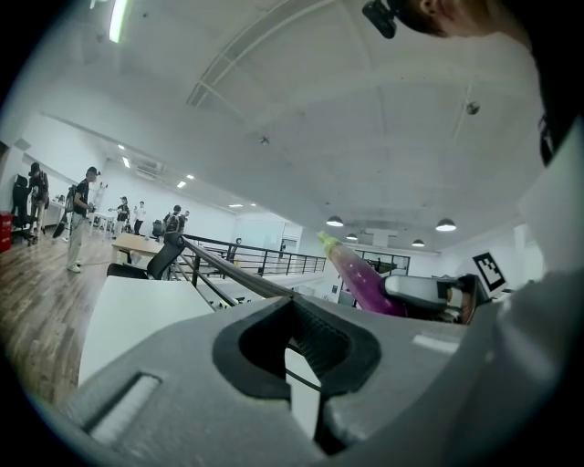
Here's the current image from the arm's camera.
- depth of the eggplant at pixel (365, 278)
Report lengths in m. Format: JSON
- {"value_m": 0.16}
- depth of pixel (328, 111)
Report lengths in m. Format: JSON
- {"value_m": 2.03}
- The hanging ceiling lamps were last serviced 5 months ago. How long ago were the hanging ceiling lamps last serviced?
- 5 months ago
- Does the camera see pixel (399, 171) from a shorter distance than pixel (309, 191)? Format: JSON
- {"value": true}
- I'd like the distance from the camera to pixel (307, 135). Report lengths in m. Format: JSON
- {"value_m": 2.68}
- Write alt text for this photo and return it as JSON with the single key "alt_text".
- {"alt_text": "Wide fisheye view from a gripper in a bright, white-walled room, with several people standing in the background."}
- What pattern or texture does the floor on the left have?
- The floor has a wood-grain pattern laid out in planks.
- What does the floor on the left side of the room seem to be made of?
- It seems to be made of wood or a wood-look laminate.
